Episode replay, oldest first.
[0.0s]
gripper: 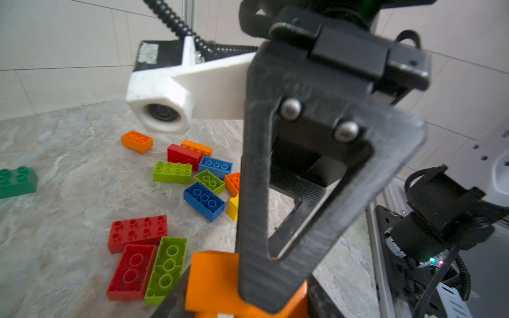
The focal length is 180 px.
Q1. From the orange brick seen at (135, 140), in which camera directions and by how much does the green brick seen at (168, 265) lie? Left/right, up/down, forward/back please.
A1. right by 127 mm; down by 156 mm; back by 140 mm

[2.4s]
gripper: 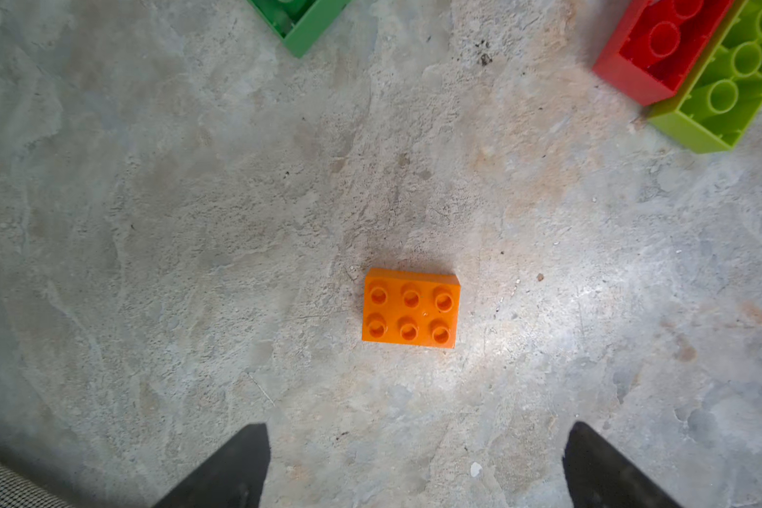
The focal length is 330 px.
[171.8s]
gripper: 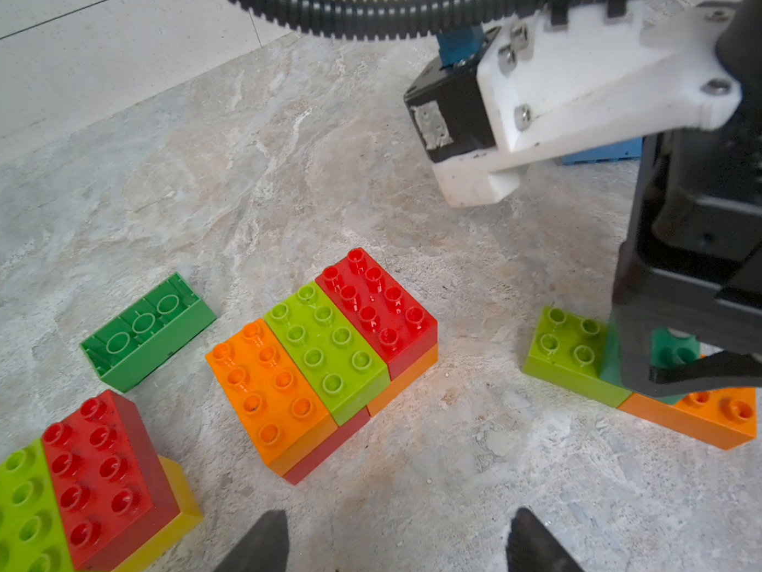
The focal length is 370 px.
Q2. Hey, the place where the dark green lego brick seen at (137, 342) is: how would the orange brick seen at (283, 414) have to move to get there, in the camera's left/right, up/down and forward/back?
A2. left by 103 mm; up by 25 mm; forward by 57 mm

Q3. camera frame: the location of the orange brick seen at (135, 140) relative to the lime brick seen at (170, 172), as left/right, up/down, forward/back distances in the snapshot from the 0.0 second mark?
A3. left by 87 mm; up by 58 mm; forward by 42 mm

